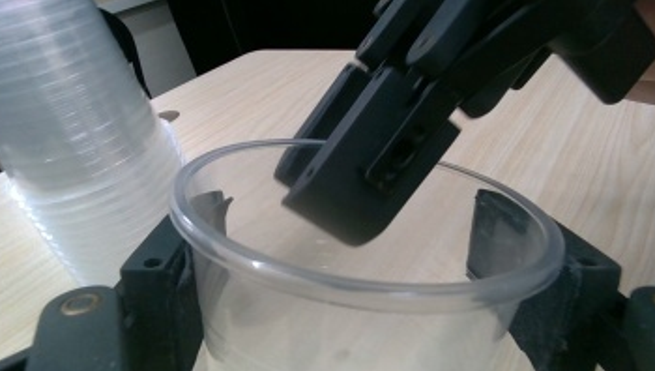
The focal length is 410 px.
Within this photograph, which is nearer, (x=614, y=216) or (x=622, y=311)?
(x=622, y=311)

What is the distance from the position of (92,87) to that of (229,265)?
0.407 ft

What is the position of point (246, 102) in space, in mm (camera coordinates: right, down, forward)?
(-96, -97, 472)

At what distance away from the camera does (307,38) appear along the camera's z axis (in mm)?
1312

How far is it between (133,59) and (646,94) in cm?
115.3

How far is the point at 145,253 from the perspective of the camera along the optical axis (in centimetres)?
7.1

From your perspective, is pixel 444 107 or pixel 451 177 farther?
pixel 451 177

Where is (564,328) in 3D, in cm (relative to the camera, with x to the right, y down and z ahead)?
(4.1, 2.5, 7.2)

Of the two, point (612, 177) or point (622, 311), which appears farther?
point (612, 177)

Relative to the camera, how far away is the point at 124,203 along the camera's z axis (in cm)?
16.1

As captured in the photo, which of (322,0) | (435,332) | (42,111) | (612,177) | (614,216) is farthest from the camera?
(322,0)

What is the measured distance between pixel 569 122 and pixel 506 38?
0.900 feet

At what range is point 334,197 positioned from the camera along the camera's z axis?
9.5 centimetres

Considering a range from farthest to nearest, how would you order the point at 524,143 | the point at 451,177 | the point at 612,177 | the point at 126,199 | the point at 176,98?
the point at 176,98
the point at 524,143
the point at 612,177
the point at 126,199
the point at 451,177

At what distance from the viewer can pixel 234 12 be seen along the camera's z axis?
1.453 metres

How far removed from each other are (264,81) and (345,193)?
1.496 feet

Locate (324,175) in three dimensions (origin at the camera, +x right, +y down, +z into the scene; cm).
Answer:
(-0.1, -0.2, 9.3)

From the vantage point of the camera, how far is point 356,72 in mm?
118

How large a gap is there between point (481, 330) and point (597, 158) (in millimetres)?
256

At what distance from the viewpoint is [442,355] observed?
62 mm

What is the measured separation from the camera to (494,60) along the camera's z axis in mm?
81

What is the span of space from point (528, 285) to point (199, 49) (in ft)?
4.998

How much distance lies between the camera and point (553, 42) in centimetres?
8.2
